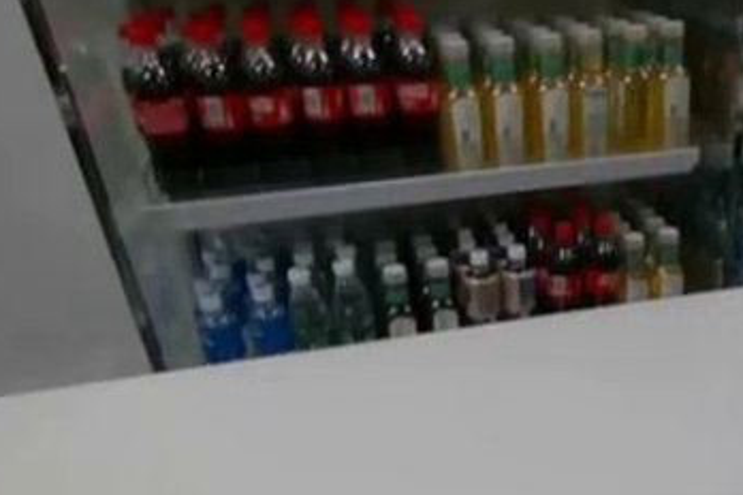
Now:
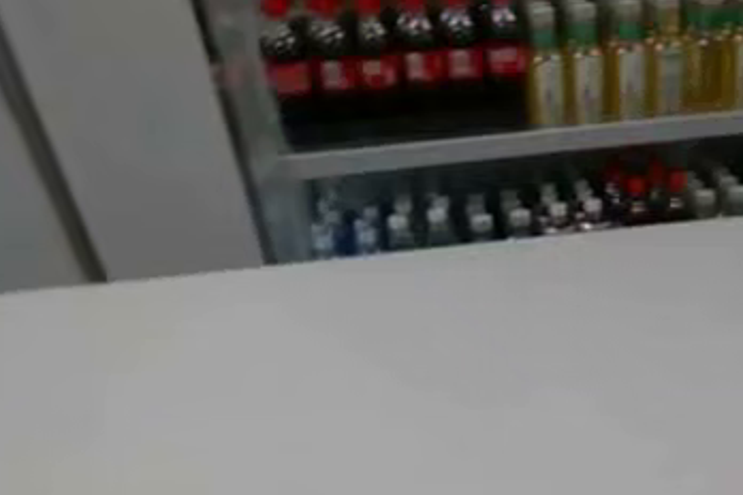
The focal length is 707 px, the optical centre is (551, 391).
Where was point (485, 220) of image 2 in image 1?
[399, 272]
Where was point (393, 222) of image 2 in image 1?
[293, 277]
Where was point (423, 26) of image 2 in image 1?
[321, 58]
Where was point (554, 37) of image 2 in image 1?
[468, 72]
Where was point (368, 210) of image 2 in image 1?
[262, 262]
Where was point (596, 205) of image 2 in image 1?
[520, 252]
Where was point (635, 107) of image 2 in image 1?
[559, 148]
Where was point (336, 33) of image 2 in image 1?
[217, 64]
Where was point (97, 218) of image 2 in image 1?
out of view
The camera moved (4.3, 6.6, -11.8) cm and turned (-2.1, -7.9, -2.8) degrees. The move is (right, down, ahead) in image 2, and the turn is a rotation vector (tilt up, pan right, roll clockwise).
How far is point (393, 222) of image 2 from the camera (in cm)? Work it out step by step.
Match in image 1: (293, 277)
Lens distortion: small
Without the rotation = (293, 277) rotated by (2.1, 7.9, 2.8) degrees = (404, 245)
Disparity in y = 245 - 222 = 23 px
Pixels from centre = 245 - 391 = -146 px
Depth = (focal length * move down - pixels from centre * move ahead) / disparity = (707 * 6.6 - (-146) * (-11.8)) / 23 = (4666.2 - 1722.8) / 23 = 2943.4 / 23 = 128.0 cm
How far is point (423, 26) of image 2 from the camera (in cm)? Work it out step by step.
Match in image 1: (321, 58)
Lens distortion: small
Without the rotation = (321, 58) rotated by (2.1, 7.9, 2.8) degrees = (438, 29)
Disparity in x = 438 - 423 = 15 px
Pixels from centre = 438 - 551 = -113 px
Depth = (focal length * move right - pixels from centre * move ahead) / disparity = (707 * 4.3 - (-113) * (-11.8)) / 15 = (3040.1 - 1333.4) / 15 = 1706.7 / 15 = 113.8 cm
